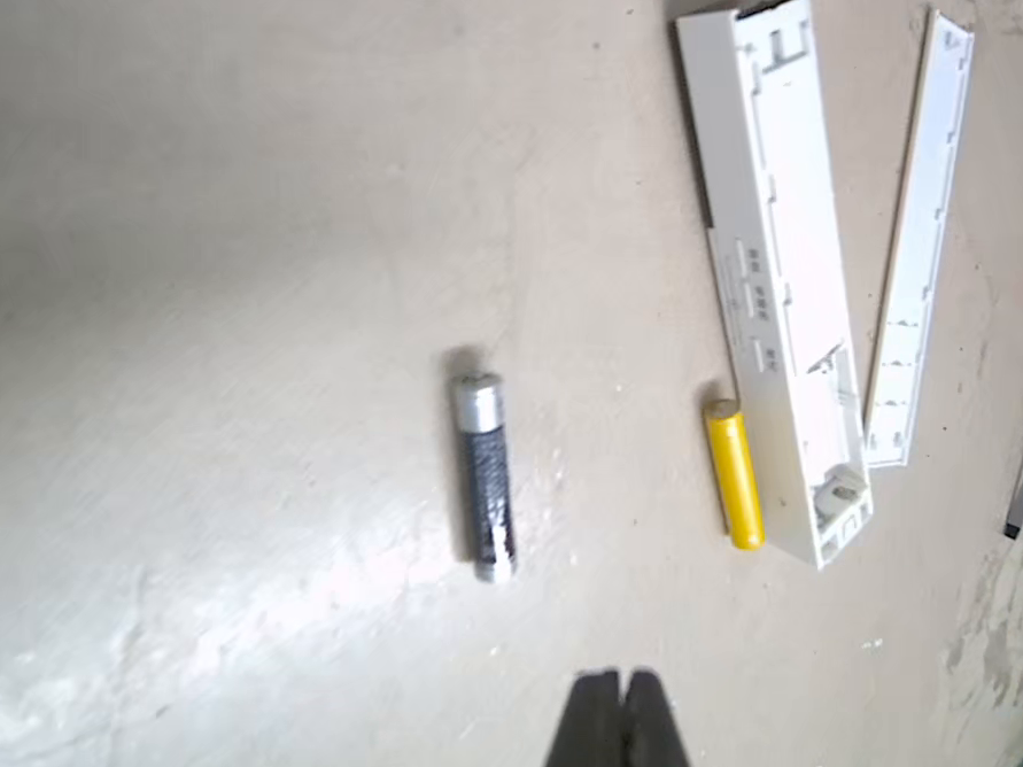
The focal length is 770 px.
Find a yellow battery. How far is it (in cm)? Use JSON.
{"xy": [726, 425], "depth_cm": 21.2}
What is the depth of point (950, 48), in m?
0.273
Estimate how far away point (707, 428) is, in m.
0.215
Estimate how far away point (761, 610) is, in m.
0.246
